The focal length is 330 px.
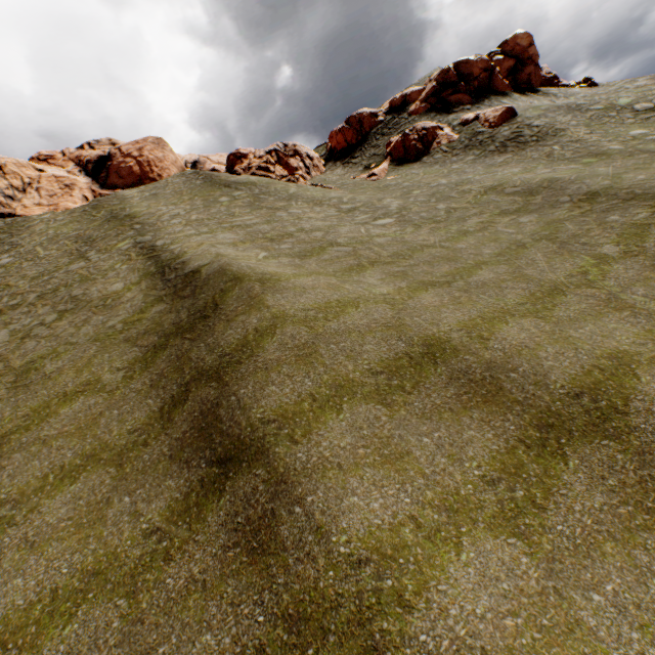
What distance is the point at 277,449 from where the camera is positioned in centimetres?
681

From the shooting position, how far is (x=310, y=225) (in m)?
20.7

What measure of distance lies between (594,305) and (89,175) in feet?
152

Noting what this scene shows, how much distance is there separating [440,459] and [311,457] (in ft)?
8.77

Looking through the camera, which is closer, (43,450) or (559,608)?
(559,608)

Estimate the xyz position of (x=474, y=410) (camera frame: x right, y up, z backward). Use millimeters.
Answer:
(3479, -1976, -7758)

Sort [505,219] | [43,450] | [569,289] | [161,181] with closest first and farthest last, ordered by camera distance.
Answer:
[43,450] < [569,289] < [505,219] < [161,181]

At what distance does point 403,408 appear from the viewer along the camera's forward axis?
25.6 ft

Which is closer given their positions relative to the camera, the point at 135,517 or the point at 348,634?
the point at 348,634

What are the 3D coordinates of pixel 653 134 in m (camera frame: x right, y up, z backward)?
(23.08, 13.66, -23.19)

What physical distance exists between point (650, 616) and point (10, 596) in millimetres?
10677

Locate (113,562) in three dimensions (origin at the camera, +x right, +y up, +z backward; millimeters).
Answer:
(-4146, -4541, -6332)

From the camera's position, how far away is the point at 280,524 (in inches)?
230

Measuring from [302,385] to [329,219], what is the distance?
16.6m

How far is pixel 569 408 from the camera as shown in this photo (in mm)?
7281

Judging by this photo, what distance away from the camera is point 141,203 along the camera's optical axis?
28.2 meters

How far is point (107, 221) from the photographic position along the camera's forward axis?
81.4 ft

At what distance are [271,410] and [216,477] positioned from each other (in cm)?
178

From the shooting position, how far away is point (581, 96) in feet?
125

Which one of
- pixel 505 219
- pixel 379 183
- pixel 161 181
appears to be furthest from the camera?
pixel 161 181

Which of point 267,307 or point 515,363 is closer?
point 515,363

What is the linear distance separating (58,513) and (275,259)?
464 inches

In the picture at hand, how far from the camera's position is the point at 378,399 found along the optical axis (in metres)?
7.95
